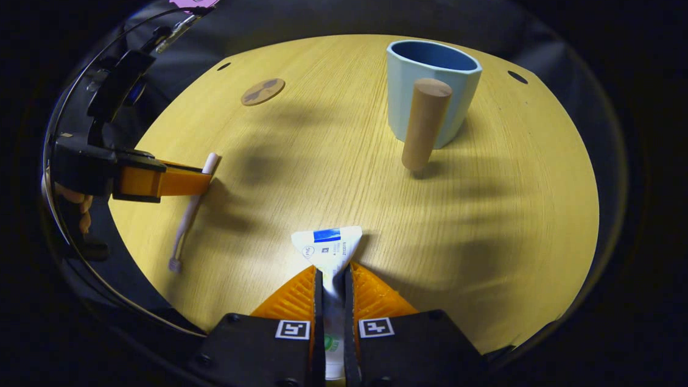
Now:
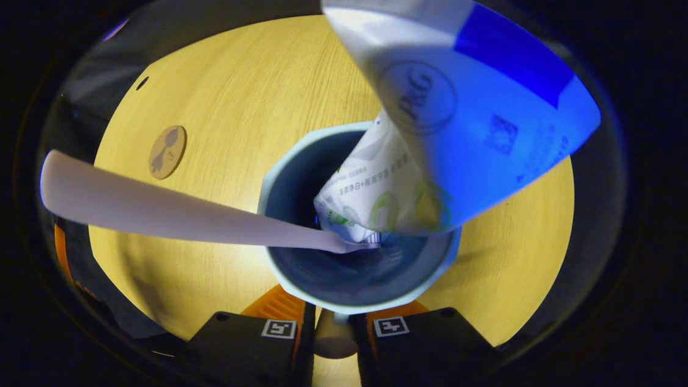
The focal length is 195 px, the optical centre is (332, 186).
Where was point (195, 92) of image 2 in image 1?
[290, 65]
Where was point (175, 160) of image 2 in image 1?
[271, 94]
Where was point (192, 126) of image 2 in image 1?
[289, 79]
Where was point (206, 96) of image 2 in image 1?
[302, 66]
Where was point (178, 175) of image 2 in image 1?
[272, 101]
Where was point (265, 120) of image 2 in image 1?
[353, 76]
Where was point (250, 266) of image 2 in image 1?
[330, 147]
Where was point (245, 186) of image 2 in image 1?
[337, 101]
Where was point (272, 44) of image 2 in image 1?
[349, 47]
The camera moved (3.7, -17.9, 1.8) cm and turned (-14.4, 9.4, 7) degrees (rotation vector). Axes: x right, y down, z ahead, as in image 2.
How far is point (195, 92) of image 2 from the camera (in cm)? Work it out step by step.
Same point in image 1: (290, 65)
Lens distortion: too large to triangulate
Depth ~ 21.1 cm
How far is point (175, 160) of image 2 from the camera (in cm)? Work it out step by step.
Same point in image 1: (271, 94)
Lens distortion: too large to triangulate
Depth ~ 18.8 cm
